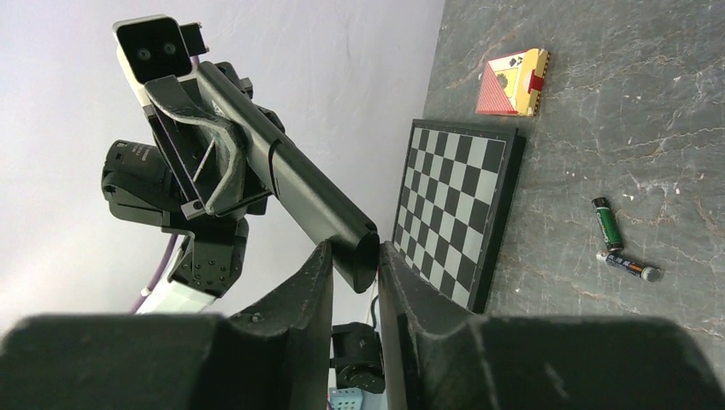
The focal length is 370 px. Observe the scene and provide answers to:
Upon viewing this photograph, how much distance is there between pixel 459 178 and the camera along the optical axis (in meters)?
0.48

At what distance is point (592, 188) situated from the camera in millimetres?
305

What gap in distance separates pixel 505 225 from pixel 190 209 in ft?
1.06

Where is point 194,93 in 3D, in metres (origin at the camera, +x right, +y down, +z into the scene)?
(-0.114, -0.078, 0.253)

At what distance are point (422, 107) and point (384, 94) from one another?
0.302 ft

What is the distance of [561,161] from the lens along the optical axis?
0.34 metres

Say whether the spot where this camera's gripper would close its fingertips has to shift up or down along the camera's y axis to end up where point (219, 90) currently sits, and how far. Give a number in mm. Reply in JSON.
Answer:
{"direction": "up", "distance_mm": 78}

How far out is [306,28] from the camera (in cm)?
67.9

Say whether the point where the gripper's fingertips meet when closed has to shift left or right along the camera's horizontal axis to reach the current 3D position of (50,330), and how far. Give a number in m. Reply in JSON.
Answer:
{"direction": "left", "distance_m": 0.027}

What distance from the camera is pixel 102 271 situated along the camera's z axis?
0.74 meters

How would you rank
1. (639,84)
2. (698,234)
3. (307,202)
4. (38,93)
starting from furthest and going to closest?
1. (38,93)
2. (639,84)
3. (698,234)
4. (307,202)

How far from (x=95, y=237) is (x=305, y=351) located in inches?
32.71

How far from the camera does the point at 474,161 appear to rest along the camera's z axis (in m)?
0.45

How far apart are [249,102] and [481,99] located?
346 mm

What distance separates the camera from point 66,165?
0.67 meters

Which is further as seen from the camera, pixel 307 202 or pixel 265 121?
pixel 265 121

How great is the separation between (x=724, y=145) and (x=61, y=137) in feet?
2.86

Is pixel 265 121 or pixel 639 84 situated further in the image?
pixel 639 84

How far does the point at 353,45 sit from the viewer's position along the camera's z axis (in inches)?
27.67

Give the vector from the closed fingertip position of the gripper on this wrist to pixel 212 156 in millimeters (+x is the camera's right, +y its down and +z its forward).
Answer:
(-89, -47, 75)

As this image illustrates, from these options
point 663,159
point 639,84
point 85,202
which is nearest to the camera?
point 663,159

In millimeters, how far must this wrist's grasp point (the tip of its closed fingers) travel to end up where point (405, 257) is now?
505

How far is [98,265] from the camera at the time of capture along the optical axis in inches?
28.86

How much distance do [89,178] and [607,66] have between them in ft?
2.64

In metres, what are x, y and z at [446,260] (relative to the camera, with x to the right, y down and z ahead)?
(0.116, 0.072, 0.497)

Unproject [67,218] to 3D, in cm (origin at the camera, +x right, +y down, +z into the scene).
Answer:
(-55.6, 2.3, 69.5)

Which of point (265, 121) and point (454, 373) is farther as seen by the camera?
point (265, 121)
